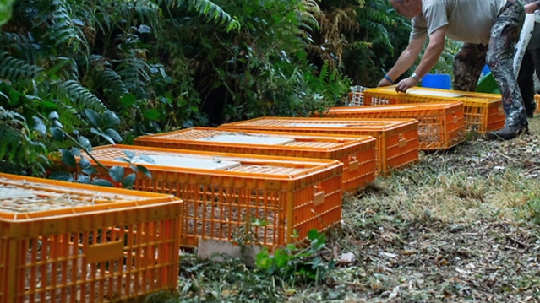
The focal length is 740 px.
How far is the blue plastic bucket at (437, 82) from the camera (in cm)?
757.8
